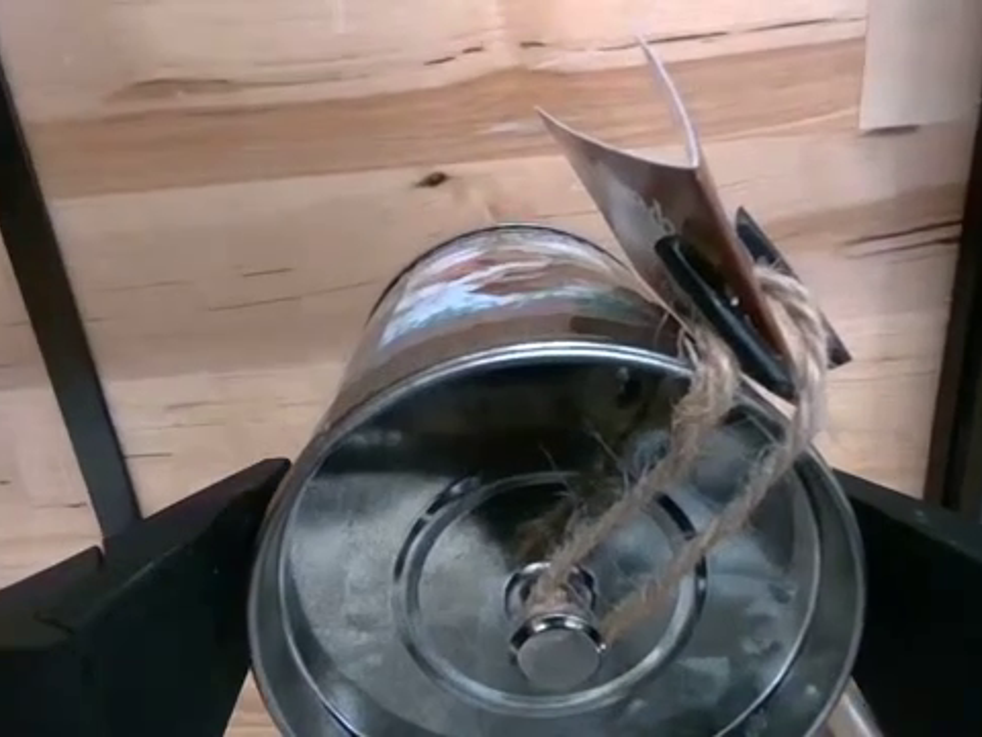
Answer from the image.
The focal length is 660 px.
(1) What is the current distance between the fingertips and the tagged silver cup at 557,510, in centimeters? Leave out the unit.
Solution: 2.6
